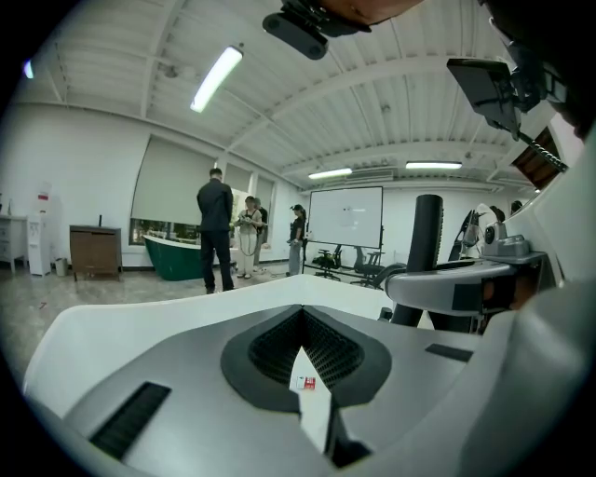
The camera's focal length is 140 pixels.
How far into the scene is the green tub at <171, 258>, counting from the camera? 5.5 feet
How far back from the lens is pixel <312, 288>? 3.5 feet
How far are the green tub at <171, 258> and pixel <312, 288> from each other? 6.9 feet
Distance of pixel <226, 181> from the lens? 9.9 feet
